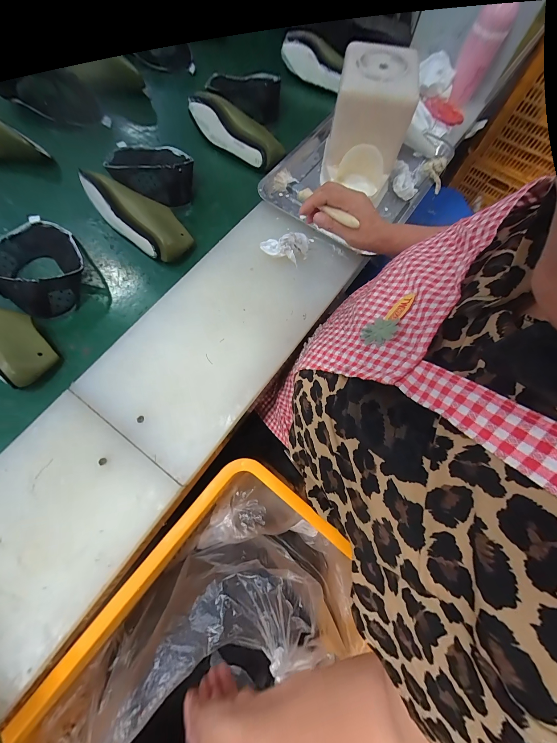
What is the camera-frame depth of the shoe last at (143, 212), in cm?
54.6
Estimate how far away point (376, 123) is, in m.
0.407
